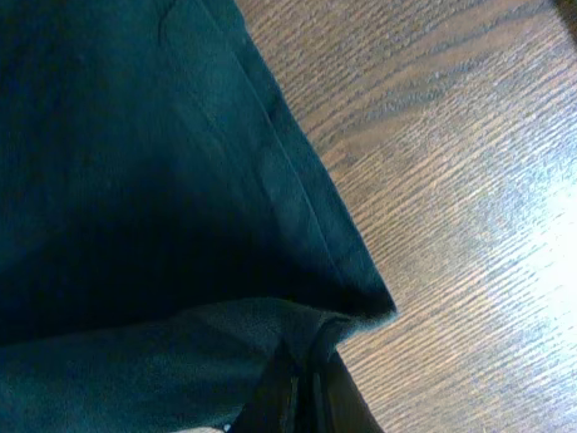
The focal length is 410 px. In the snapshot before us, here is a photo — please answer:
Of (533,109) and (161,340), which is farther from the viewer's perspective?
(161,340)

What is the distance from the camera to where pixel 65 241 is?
0.20m

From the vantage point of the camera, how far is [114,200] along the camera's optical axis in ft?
0.62

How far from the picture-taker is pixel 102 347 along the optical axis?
0.638 ft

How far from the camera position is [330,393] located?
0.220 feet

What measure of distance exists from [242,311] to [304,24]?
0.12m

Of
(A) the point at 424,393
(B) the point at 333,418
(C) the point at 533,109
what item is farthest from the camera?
(A) the point at 424,393

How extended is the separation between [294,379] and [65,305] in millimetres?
167

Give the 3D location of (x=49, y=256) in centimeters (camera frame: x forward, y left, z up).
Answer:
(19.9, 11.5, -1.9)

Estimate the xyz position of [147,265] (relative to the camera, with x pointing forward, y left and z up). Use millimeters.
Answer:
(190, 65, -23)

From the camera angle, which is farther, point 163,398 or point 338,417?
point 163,398

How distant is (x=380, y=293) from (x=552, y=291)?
70mm

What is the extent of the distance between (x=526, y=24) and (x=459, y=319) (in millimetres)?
119

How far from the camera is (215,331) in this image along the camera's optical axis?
0.18 meters

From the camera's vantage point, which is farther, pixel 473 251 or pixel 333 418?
pixel 473 251

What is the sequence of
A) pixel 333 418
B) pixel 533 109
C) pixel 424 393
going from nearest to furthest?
pixel 333 418 < pixel 533 109 < pixel 424 393

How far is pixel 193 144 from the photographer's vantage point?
0.18 m

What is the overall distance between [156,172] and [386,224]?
10.4 centimetres

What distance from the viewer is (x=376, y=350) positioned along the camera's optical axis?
18.0cm

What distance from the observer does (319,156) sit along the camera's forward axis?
0.17 meters

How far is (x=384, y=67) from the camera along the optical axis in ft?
0.53

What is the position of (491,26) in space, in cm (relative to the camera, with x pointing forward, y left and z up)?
(15.1, -7.7, 7.2)

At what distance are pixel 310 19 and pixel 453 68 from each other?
0.06 meters
